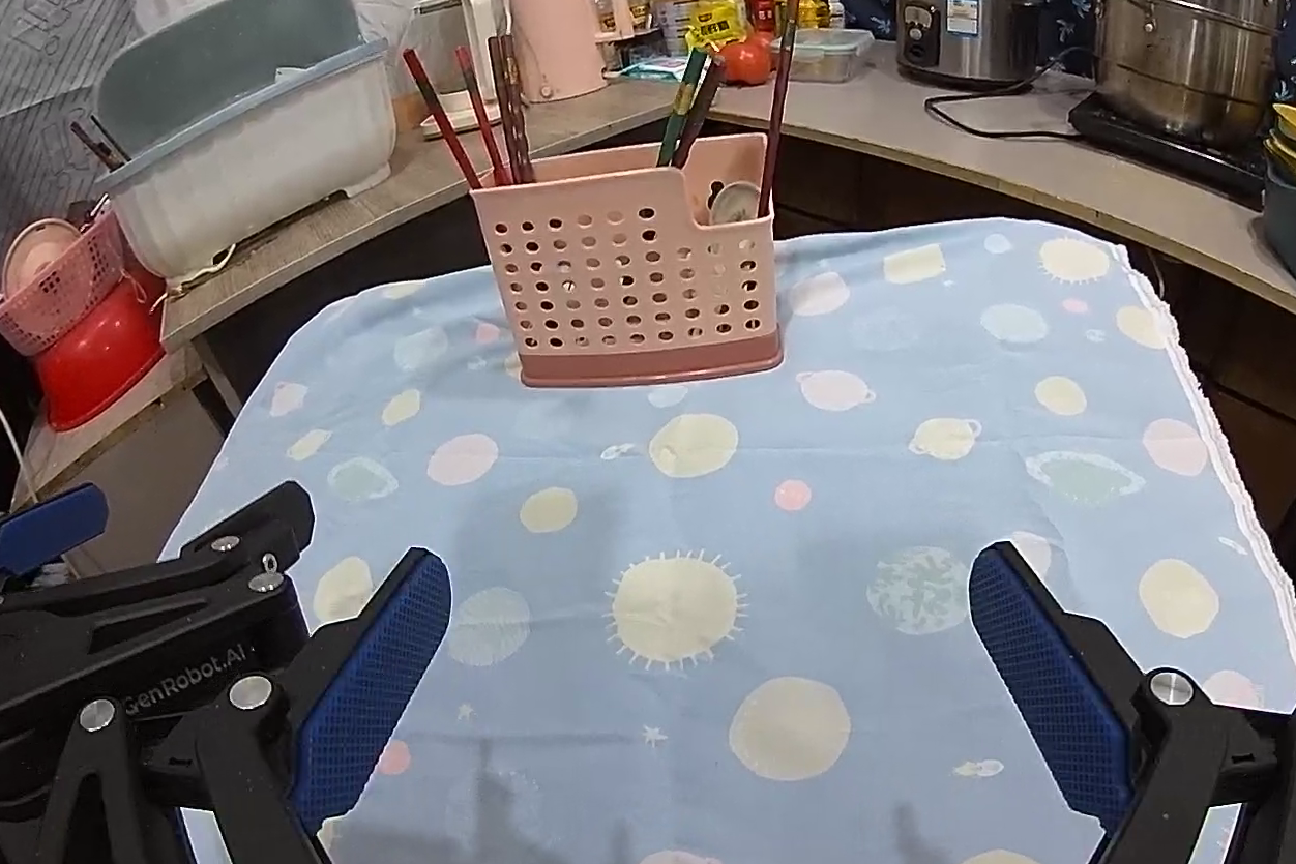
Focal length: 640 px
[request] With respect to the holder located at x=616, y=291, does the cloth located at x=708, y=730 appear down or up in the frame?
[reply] down
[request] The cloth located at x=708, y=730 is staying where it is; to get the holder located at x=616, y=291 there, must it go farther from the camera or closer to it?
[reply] closer
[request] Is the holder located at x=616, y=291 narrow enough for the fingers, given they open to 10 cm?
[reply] no
